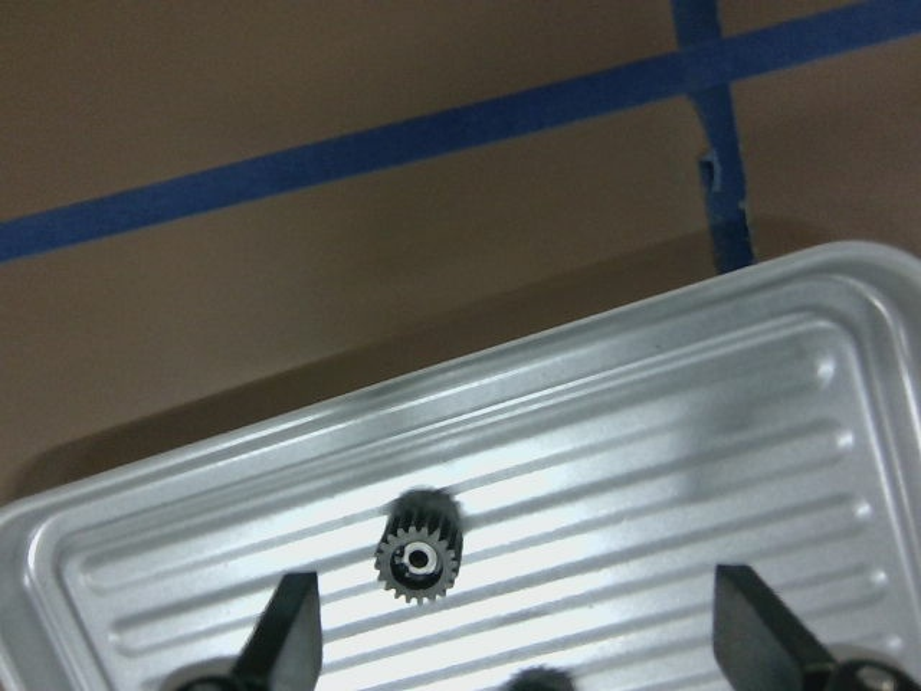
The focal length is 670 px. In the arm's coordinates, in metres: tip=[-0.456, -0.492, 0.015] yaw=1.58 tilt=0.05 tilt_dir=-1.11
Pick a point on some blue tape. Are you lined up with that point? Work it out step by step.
Blue tape: pixel (714, 64)
Spot straight below the gripper: (511, 555)
Gap right in the image: about 0.049 m
Gap up in the image: about 0.123 m
Image right, in the arm's axes = (cos(yaw), sin(yaw)) = (cos(1.58), sin(1.58)) = (-0.009, 1.000)
Image up, in the arm's axes = (-sin(yaw), cos(yaw)) = (-1.000, -0.009)
Move = gap right * image right + gap up * image up = 0.049 * (-0.009, 1.000) + 0.123 * (-1.000, -0.009) = (-0.123, 0.048) m
Goal = tip + move = (-0.456, -0.492) + (-0.123, 0.048) = (-0.579, -0.444) m
Length of the move = sqrt((-0.123)^2 + 0.048^2) = 0.132 m
Lined up (within 0.02 m)? 0.132 >= 0.02, so no
